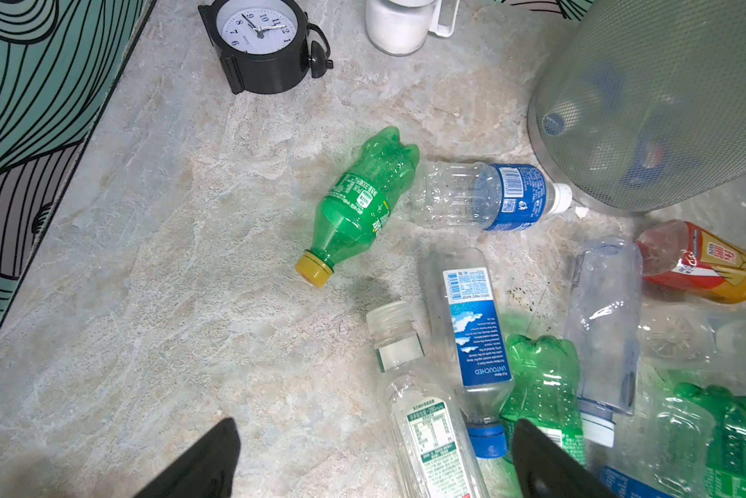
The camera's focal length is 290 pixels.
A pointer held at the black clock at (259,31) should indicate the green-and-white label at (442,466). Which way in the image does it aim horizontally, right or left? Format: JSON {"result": "right"}
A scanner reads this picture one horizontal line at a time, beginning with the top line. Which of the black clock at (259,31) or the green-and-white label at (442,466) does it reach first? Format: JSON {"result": "the black clock"}
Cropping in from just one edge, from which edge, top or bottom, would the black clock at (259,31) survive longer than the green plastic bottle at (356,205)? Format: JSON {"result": "bottom"}
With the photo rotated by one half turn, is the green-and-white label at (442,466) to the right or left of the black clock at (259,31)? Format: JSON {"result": "left"}
